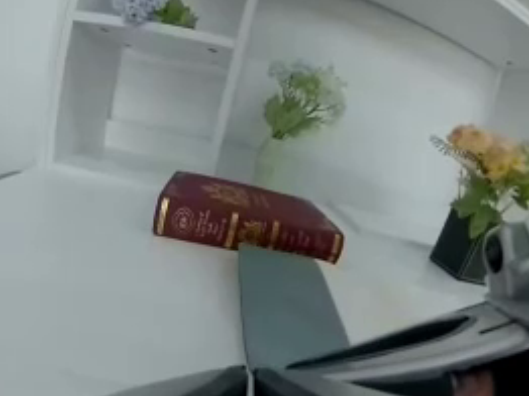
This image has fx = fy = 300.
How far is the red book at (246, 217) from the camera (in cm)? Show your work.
Real size: about 21.6 cm
Endpoints: (159, 201), (341, 235)
Apparent size = sqrt((341 - 159)^2 + (235 - 201)^2) = 185 px
Depth = focal length * real size / apparent size = 300 * 21.6 / 185 = 35.0 cm
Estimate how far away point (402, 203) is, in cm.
78.2
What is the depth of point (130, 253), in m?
0.288
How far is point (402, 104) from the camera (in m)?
0.696
